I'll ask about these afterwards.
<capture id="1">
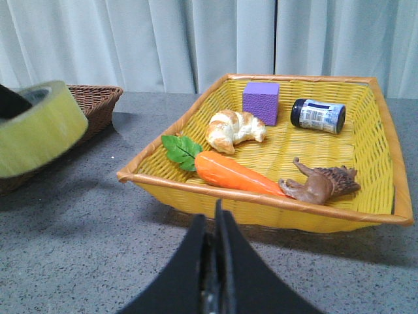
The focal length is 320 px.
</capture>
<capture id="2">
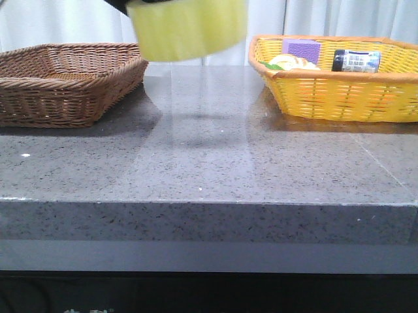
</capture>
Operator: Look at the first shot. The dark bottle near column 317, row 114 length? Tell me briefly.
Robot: Around 85 millimeters long.
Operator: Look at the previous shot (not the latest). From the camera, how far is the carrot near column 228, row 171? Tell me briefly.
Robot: Estimated at 403 millimeters.
